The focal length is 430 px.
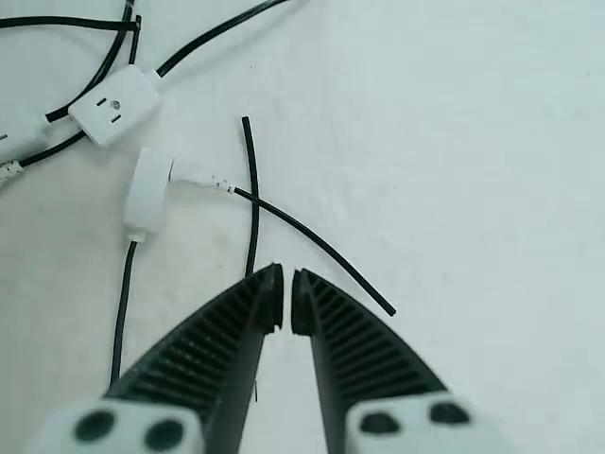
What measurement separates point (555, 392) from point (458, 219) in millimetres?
132

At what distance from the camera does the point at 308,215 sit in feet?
0.941

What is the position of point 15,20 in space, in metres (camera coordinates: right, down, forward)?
(-0.190, -0.135, 0.287)

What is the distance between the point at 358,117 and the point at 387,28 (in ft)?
0.207

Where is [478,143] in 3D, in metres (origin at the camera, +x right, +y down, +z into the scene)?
(0.122, -0.052, 0.290)

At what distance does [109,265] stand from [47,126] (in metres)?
0.101

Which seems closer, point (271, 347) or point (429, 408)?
point (429, 408)

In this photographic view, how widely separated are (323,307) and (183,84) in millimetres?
225

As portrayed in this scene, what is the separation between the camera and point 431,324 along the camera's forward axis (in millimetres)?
286

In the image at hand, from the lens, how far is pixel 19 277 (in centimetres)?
28.5

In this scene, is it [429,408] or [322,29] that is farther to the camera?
[322,29]

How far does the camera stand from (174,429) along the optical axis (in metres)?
0.073

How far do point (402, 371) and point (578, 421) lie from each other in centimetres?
27.9

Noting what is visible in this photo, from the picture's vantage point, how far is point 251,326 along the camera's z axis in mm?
109

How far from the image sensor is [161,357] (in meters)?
0.092

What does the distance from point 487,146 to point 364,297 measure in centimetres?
13.1

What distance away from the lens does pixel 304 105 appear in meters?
0.289

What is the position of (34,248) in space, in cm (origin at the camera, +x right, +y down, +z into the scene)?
(-17.4, 1.8, 28.5)

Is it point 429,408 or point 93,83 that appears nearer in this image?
point 429,408

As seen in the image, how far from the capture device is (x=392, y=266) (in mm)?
287

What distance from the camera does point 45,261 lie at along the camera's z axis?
11.22 inches
